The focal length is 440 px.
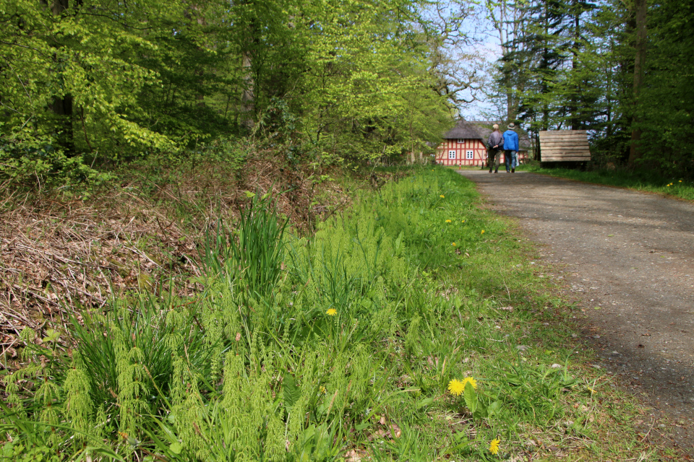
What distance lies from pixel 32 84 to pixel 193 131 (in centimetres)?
432

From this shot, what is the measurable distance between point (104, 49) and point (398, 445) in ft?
29.8

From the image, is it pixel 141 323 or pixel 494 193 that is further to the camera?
pixel 494 193

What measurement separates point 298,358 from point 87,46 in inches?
361

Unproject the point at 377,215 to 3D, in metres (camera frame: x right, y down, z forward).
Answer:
(0.36, -0.18, 5.21)

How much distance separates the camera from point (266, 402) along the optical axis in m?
1.75

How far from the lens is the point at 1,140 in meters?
5.24

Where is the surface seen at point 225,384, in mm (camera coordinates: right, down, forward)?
(-461, 582, 1676)

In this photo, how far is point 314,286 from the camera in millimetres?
2723

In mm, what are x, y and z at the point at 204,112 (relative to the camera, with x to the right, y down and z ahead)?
(-3937, -3259, 12195)

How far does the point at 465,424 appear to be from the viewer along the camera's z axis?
6.48ft

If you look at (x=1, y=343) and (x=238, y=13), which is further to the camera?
(x=238, y=13)

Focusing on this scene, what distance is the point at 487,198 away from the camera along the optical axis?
870 centimetres

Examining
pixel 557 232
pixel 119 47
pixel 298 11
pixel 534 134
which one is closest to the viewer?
pixel 557 232

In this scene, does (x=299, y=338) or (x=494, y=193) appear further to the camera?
(x=494, y=193)

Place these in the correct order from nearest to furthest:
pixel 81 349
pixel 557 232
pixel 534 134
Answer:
pixel 81 349 < pixel 557 232 < pixel 534 134

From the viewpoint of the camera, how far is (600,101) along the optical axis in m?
16.7

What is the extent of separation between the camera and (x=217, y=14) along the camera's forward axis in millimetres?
11898

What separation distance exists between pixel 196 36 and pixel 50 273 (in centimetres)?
978

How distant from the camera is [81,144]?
36.1 ft

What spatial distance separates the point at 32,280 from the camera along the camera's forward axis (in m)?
2.91

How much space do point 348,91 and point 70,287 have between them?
10675 mm

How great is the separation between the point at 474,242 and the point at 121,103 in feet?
25.2
